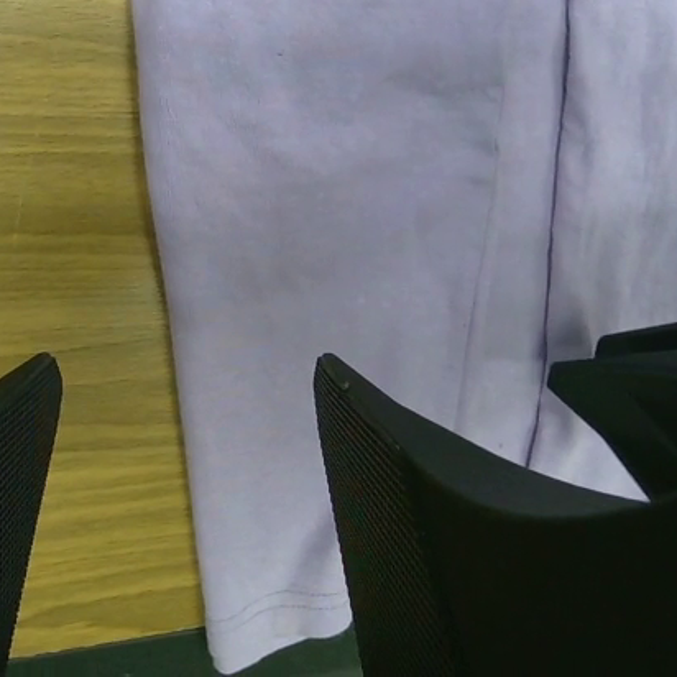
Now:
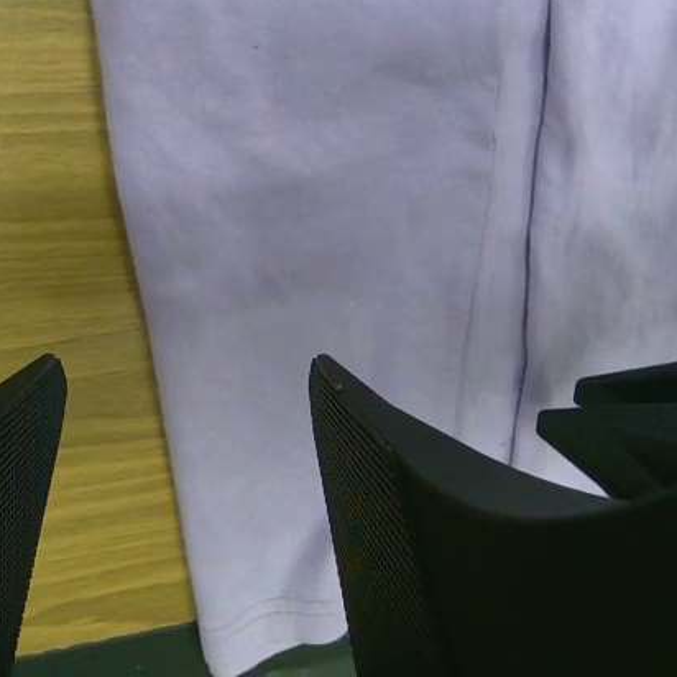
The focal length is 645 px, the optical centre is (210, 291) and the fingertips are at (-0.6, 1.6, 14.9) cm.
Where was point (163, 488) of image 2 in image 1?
[163, 495]
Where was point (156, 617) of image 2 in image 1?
[148, 624]
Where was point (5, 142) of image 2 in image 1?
[35, 159]
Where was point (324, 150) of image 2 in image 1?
[340, 152]
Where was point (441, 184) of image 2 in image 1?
[446, 189]
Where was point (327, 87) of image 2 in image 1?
[345, 94]
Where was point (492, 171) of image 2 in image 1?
[494, 178]
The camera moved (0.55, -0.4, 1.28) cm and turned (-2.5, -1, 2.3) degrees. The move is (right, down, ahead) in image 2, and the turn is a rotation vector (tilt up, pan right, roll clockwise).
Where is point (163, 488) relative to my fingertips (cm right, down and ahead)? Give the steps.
Match in image 1: (163, 495)
Lens distortion: small
Without the rotation = (163, 495) rotated by (2.5, 1, -2.3) degrees = (182, 466)
Parallax in y = 466 - 488 = -22 px
Pixels from centre = 466 - 291 = 175 px
Depth = (focal length · move down - pixels from centre · move ahead) / parallax = (645 · (-0.4) - 175 · 1.28) / (-22) = (-258 - 224) / (-22) = -482 / (-22) = 21.9 cm
Right of the camera = (x - centre x) · depth / focal length = (163 - 210) · 21.9 / 645 = -1.6 cm
Down from the camera = (y - centre y) · depth / focal length = (488 - 291) · 21.9 / 645 = 6.7 cm
From the fingertips = (right, down, depth) - fingertips = (-1.6, 6.7, 21.9) - (-0.6, 1.6, 14.9) = (-1.0, 5.1, 7.0) cm
If I closed now, would that point be between the fingertips? no
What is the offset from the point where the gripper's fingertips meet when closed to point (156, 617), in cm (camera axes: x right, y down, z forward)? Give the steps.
Match in image 1: (148, 624)
Lens distortion: small
Without the rotation = (148, 624) rotated by (2.5, 1, -2.3) degrees = (173, 591)
Parallax in y = 591 - 617 = -26 px
Pixels from centre = 591 - 291 = 300 px
Depth = (focal length · move down - pixels from centre · move ahead) / parallax = (645 · (-0.4) - 300 · 1.28) / (-26) = (-258 - 384) / (-26) = -642 / (-26) = 24.7 cm
Right of the camera = (x - centre x) · depth / focal length = (156 - 210) · 24.7 / 645 = -2.1 cm
Down from the camera = (y - centre y) · depth / focal length = (617 - 291) · 24.7 / 645 = 12.5 cm
From the fingertips = (right, down, depth) - fingertips = (-2.1, 12.5, 24.7) - (-0.6, 1.6, 14.9) = (-1.5, 10.9, 9.8) cm
If I closed now, would that point be between the fingertips? no
